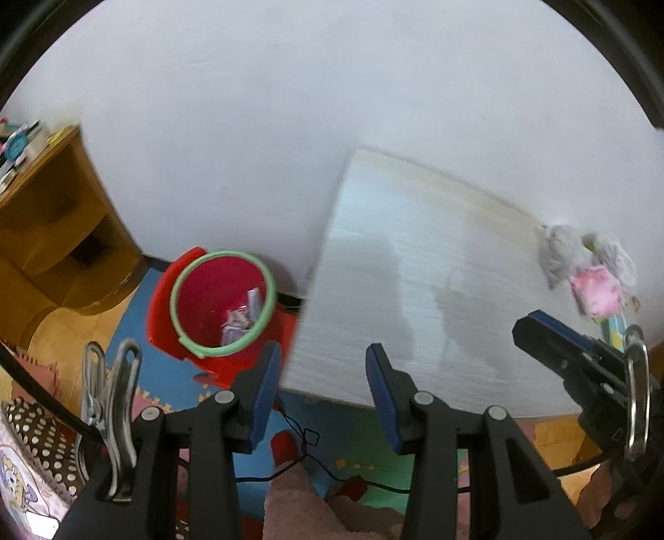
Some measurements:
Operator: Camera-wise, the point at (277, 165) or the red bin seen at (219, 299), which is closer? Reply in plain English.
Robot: The point at (277, 165).
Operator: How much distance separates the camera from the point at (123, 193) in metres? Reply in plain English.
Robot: Somewhere near 0.650 m.
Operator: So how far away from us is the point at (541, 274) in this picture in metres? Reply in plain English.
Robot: About 0.330 m from the camera.
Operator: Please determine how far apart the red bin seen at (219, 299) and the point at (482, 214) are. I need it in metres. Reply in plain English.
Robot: ~0.657 m
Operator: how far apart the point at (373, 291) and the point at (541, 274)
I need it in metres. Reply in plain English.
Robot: ~0.326 m
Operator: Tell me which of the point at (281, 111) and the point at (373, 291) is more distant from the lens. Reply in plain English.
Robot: The point at (281, 111) is deeper.
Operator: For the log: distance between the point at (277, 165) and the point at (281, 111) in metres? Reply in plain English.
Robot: Just about 0.121 m.
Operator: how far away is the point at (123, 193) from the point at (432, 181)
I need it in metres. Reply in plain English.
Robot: Estimated: 0.966 m.
